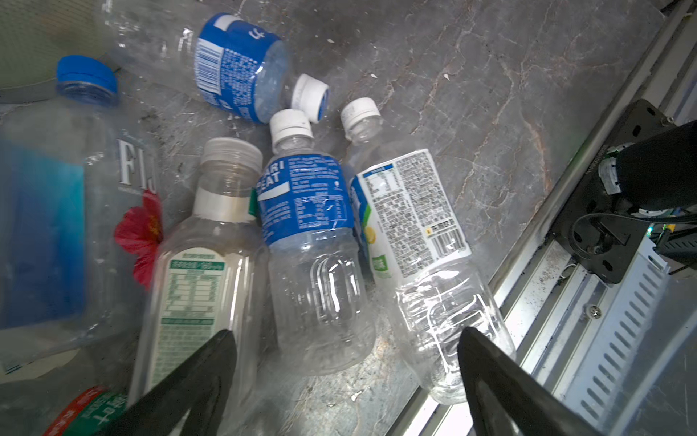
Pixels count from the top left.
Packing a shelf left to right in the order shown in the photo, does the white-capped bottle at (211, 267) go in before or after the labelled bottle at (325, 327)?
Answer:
before
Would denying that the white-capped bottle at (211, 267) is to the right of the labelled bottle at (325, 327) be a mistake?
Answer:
no
